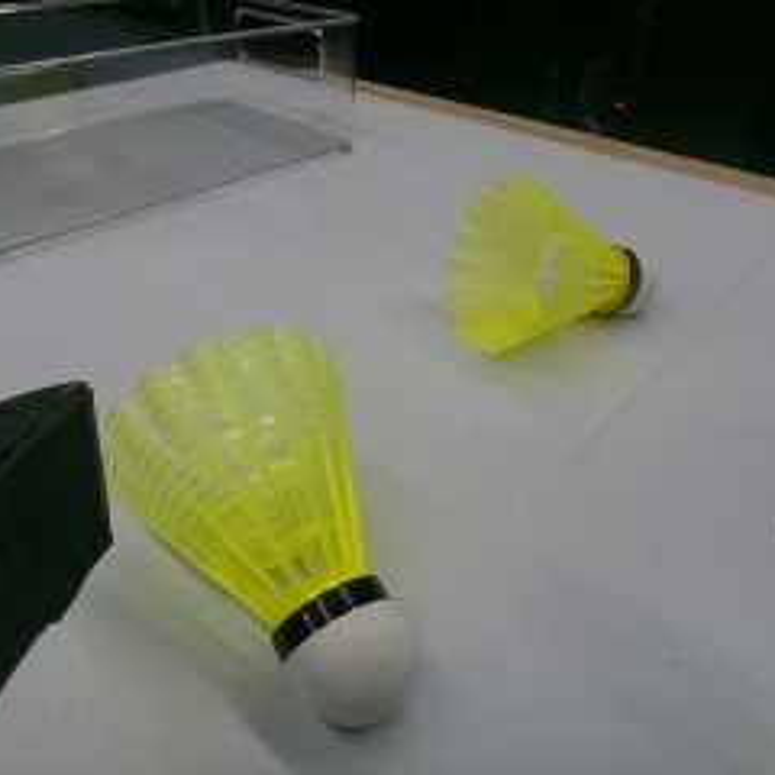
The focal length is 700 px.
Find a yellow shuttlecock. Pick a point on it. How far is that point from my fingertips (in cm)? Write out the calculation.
Where the fingertips would meet: pixel (444, 441), depth ~ 11.2 cm
Yellow shuttlecock: pixel (221, 440), depth ~ 14.8 cm
Ahead = object depth - fingertip depth = 14.8 - 11.2 = 3.6 cm
Right of the fingertips ~ -4.4 cm
Down from the fingertips ~ 0.2 cm
Total distance = sqrt(ahead**2 + right**2 + down**2) = sqrt(3.6**2 + (-4.4)**2 + 0.2**2) = 5.7 cm
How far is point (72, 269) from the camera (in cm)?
30.5
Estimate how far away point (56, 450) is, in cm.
7.5
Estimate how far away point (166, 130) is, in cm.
34.6
